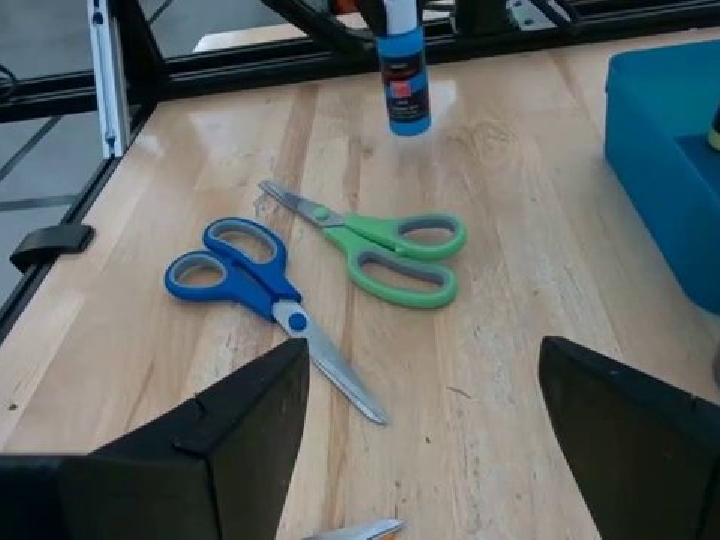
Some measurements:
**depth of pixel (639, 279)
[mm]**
272 millimetres

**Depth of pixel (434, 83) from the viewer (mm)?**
479 millimetres

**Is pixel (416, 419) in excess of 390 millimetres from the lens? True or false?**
False

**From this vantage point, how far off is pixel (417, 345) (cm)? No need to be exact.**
27 centimetres

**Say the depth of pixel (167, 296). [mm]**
328 millimetres

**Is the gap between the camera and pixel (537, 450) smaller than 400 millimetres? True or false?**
True

